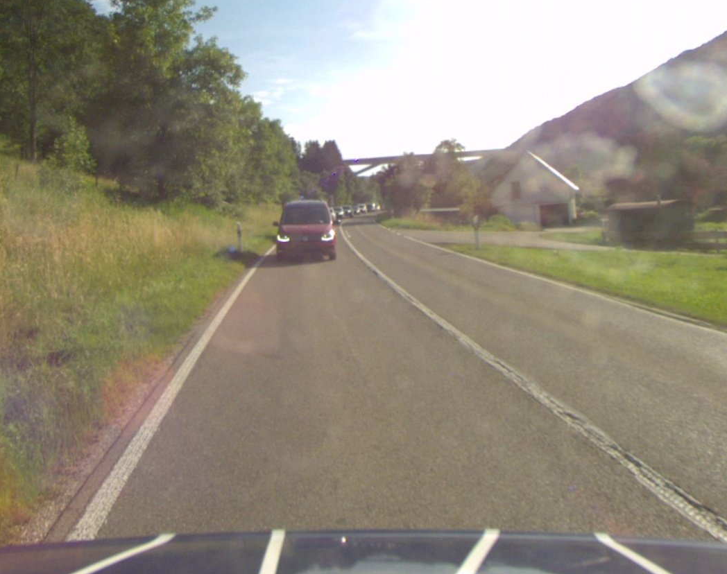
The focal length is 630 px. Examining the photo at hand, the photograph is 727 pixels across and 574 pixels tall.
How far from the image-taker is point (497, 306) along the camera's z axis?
10.4 metres

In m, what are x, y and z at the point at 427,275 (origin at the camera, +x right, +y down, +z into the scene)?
(1.33, -0.29, 14.62)

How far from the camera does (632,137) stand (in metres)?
73.3

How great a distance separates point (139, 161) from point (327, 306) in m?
20.5

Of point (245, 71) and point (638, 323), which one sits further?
point (245, 71)

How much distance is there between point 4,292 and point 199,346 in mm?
2508

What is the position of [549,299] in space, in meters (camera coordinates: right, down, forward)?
(2.94, 0.17, 10.95)

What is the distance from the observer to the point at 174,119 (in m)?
27.4

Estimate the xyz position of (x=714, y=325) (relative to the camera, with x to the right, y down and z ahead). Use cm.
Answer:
(437, 43, 885)

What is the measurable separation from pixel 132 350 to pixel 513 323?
4.97 meters

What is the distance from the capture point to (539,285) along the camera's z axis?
1257 centimetres

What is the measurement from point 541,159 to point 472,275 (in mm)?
61420

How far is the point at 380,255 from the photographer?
20.7 meters

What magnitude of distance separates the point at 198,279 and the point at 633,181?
65.7 metres

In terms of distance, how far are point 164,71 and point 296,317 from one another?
21.0 m

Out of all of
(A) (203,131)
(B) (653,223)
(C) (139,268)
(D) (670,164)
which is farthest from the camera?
(D) (670,164)

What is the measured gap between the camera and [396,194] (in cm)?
5598

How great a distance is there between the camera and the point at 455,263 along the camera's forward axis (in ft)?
56.9

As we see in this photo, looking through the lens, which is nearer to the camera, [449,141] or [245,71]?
[245,71]

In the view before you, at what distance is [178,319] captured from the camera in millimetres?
8933

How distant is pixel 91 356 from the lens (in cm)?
615

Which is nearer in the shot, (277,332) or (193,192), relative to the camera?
(277,332)

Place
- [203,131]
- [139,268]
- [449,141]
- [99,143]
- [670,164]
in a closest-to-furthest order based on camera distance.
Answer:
[139,268] → [99,143] → [203,131] → [449,141] → [670,164]
